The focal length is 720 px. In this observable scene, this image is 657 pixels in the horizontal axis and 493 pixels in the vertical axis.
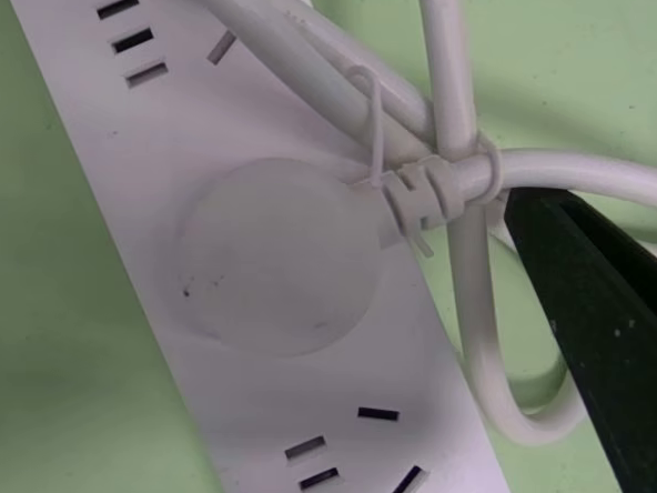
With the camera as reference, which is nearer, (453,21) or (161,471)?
(453,21)

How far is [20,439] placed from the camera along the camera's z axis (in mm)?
152

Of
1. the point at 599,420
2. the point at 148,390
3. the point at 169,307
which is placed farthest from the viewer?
the point at 148,390

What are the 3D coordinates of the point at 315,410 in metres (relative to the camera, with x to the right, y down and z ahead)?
(-0.003, 0.031, 0.142)

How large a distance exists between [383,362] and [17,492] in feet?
0.284

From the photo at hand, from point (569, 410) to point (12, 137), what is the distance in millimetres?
138

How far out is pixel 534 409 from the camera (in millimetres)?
174

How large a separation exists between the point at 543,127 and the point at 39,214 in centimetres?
11.3

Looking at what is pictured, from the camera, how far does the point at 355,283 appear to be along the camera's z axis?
122 mm

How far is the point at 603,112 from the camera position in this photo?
6.76 inches

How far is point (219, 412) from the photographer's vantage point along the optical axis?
13.9 centimetres

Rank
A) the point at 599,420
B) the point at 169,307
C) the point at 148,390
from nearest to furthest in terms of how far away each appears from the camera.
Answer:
1. the point at 599,420
2. the point at 169,307
3. the point at 148,390

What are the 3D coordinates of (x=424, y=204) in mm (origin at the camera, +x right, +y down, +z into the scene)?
(15, -7, 121)

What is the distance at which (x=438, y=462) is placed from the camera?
146mm

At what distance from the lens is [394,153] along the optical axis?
124 millimetres

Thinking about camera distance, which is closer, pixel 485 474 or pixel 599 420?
pixel 599 420

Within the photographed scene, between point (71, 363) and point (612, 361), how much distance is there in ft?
0.348

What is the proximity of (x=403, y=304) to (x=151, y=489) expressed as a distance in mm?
71

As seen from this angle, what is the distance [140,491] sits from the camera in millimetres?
158

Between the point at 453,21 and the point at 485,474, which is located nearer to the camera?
the point at 453,21

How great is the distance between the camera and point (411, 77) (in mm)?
162

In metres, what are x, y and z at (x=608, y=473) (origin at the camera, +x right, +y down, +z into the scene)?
(0.062, 0.051, 0.179)

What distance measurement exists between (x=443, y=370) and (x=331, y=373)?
0.022m
